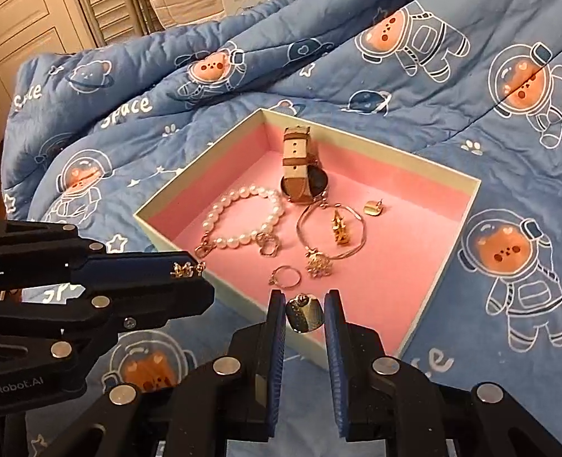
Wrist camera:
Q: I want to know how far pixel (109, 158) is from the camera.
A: 33.8 cm or so.
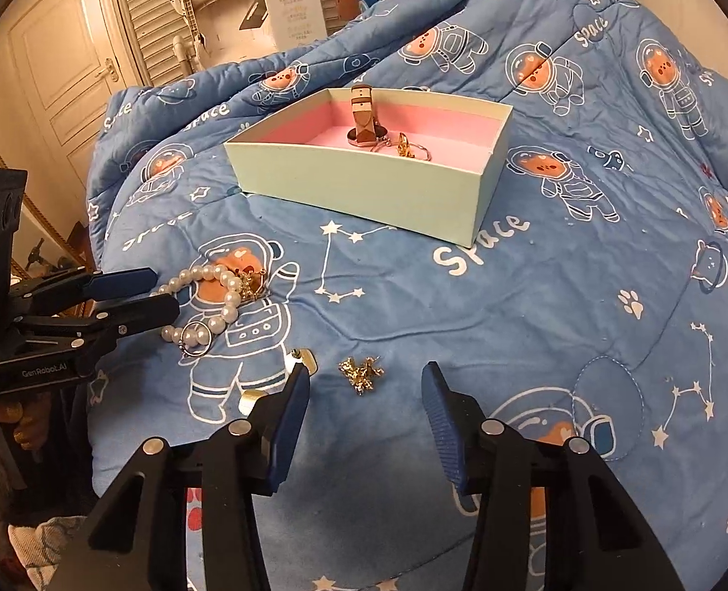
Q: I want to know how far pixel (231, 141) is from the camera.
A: 20.9 cm or so.
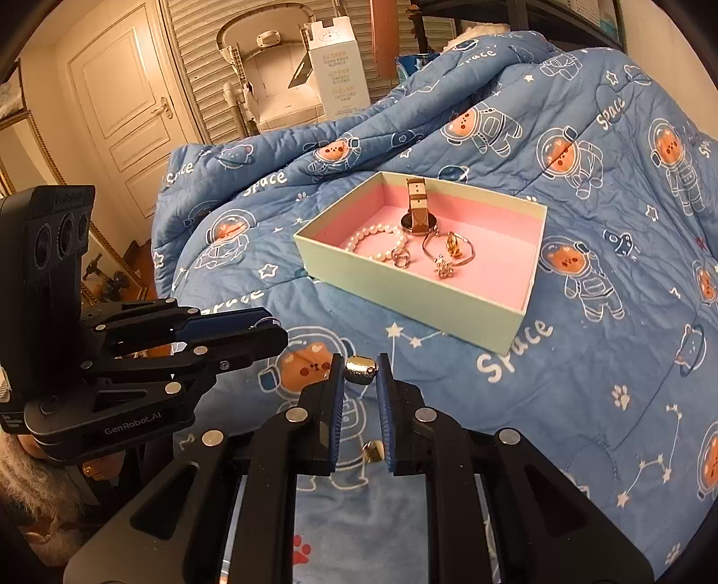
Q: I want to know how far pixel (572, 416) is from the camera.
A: 13.1 cm or so.
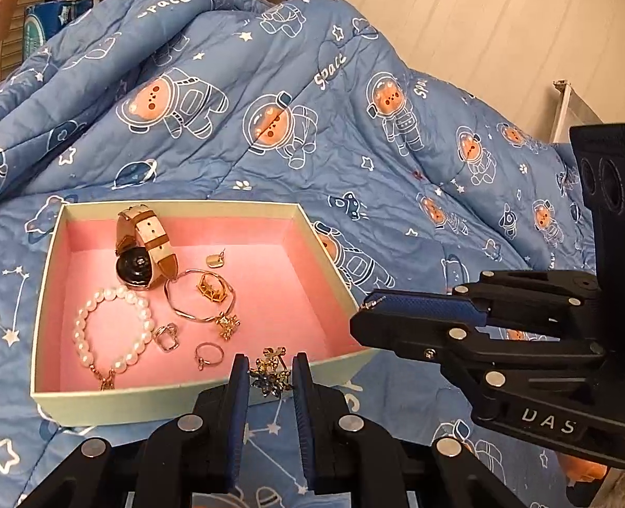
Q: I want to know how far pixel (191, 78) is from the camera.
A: 27.3 cm or so.
